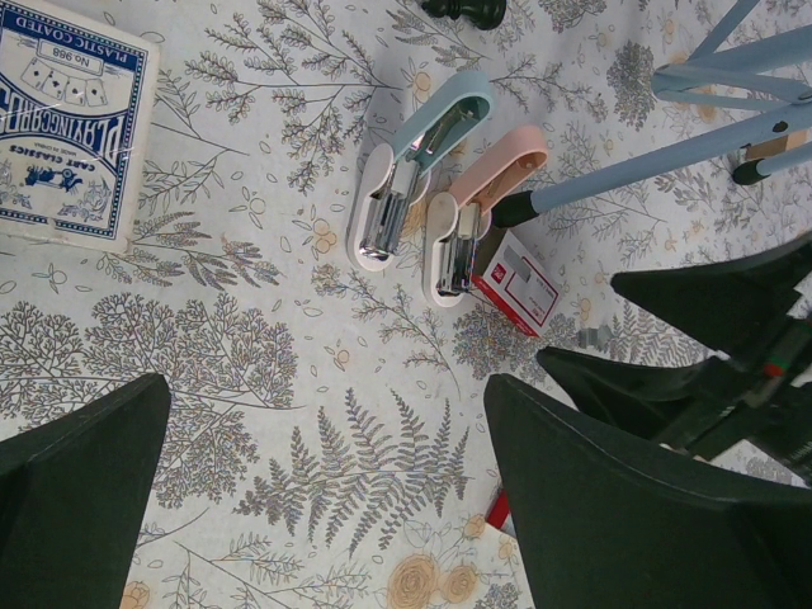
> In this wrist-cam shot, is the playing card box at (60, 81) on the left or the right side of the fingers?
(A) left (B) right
A
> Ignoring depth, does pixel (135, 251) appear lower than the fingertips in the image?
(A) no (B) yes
A
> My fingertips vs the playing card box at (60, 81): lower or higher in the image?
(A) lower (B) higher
A
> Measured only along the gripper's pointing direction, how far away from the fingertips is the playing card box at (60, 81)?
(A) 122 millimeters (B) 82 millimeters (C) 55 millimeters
A
